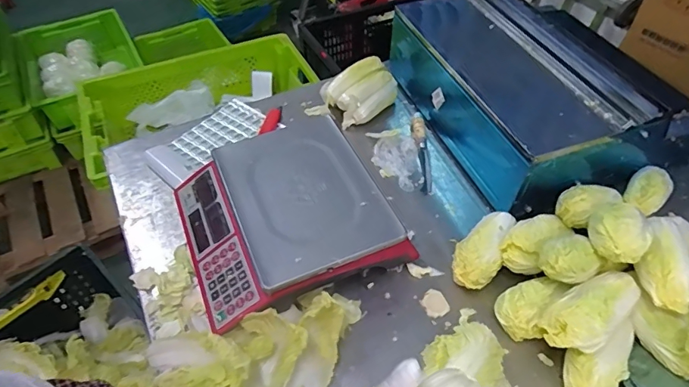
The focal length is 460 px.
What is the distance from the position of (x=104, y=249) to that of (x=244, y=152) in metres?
1.033

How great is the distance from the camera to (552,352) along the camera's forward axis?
0.641 meters

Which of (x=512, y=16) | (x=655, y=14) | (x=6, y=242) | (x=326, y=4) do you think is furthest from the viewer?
(x=326, y=4)

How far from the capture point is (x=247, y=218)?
0.671m

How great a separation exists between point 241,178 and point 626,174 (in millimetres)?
675

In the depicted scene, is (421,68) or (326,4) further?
(326,4)

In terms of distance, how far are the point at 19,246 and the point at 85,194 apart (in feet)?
0.916

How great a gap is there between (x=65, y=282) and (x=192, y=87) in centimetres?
56.0

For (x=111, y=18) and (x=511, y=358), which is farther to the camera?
(x=111, y=18)

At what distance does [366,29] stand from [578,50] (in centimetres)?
71.3

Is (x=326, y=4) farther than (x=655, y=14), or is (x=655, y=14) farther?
(x=326, y=4)

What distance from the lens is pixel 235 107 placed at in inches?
37.49

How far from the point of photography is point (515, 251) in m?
0.663

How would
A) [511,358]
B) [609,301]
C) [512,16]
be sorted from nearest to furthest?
1. [609,301]
2. [511,358]
3. [512,16]

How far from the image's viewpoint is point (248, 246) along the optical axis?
65.1 centimetres

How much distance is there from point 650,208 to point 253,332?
656 millimetres

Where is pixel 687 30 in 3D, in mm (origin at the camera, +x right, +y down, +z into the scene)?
(995, -473, 1329)

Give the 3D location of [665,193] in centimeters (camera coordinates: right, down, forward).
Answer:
(53.3, -0.1, 76.0)

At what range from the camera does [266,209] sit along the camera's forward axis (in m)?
0.678

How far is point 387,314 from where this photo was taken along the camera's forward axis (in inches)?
26.94

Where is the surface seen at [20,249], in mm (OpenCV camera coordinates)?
(-1023, 178, 1449)

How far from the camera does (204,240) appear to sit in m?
0.706

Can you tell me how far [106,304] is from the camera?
1104mm
